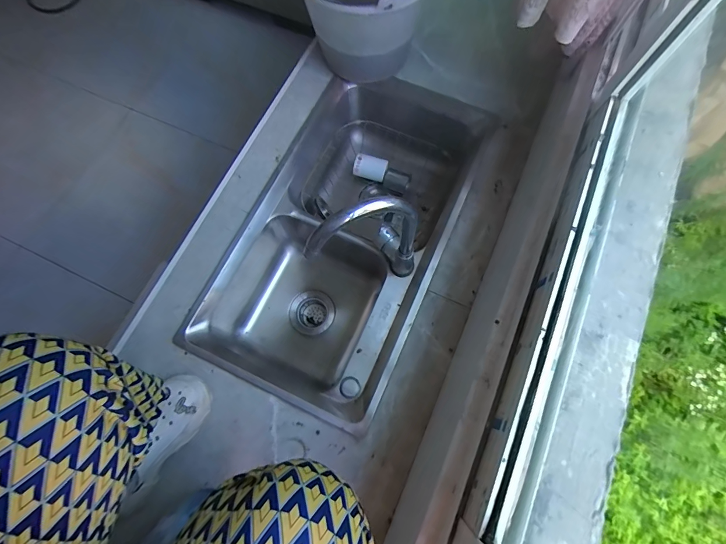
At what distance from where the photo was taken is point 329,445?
0.643 m

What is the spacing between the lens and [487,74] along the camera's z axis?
88.7 cm

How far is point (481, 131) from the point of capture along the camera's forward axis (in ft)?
2.739

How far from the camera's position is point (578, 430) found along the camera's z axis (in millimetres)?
446

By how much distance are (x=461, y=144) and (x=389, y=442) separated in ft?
2.280

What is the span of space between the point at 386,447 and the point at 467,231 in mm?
446

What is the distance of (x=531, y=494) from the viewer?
0.392 m

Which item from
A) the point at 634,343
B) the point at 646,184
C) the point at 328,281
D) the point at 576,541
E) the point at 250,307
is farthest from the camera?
the point at 328,281

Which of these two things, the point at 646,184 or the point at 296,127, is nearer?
the point at 646,184

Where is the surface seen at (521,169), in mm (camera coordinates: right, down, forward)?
(347, -224, 794)

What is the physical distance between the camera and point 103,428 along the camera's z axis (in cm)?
26.6

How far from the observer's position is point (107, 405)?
269 millimetres

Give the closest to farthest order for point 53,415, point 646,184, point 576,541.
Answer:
point 53,415, point 576,541, point 646,184

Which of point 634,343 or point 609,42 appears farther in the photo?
point 609,42

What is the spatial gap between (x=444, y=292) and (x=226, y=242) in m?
0.462

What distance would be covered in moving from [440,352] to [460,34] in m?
0.813

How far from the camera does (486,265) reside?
731mm

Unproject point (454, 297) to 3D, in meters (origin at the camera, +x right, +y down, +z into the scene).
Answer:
(0.180, 0.050, 0.715)

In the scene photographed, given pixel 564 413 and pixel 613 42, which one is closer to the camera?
pixel 564 413

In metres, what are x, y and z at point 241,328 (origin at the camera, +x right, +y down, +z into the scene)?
(-0.285, 0.132, 0.852)

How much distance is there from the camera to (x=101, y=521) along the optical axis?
0.275 m

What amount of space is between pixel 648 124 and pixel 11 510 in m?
0.850

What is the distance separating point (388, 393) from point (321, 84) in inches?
28.80
